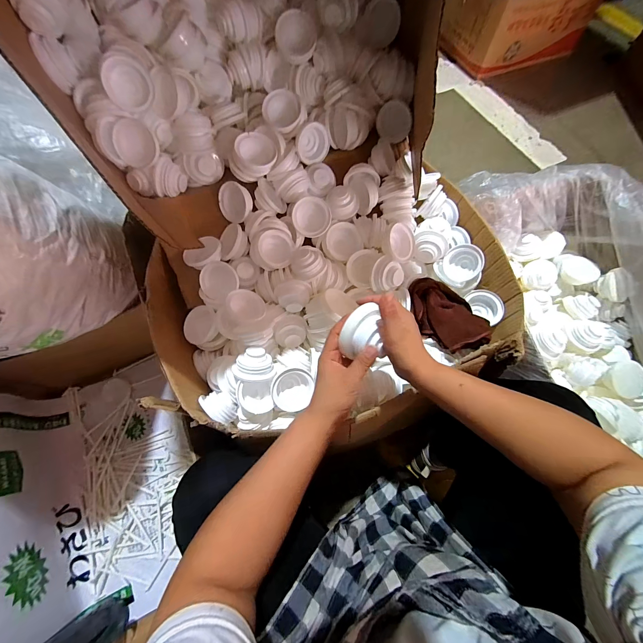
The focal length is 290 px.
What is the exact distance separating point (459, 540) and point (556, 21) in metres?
1.95

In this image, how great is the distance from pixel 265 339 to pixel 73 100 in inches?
19.51

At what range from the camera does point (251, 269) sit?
0.58 meters

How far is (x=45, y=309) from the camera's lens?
474 millimetres

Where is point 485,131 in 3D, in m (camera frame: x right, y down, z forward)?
(0.739, -0.853, 1.300)

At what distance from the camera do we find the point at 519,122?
1268mm

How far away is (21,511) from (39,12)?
857mm

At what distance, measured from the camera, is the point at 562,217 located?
744 millimetres

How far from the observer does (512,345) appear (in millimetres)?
483

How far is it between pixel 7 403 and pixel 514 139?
1886mm

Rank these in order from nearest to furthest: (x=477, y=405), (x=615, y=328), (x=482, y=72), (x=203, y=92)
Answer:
(x=477, y=405), (x=203, y=92), (x=615, y=328), (x=482, y=72)

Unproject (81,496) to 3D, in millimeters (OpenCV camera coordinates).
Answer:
(-575, 418, 692)

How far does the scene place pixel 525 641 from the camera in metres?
0.20

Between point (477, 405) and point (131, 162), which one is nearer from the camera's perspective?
point (477, 405)

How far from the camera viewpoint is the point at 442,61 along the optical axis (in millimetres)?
1407

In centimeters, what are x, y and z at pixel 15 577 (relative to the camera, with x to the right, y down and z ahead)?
(-54.5, 45.6, 51.5)

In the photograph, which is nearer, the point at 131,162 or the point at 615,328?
the point at 131,162

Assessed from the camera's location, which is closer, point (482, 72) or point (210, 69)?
point (210, 69)

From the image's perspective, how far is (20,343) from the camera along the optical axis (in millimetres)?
473

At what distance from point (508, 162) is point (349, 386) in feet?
4.73

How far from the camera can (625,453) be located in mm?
288

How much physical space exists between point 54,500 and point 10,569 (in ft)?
0.47

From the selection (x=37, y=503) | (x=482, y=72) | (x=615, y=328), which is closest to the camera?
(x=37, y=503)
